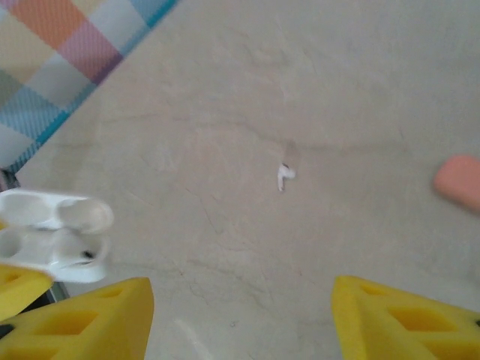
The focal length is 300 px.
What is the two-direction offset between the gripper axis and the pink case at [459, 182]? Right by 21.0 centimeters / down by 5.2 centimeters.
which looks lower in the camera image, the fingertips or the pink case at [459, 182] The fingertips.
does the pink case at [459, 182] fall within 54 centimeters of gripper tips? Yes.
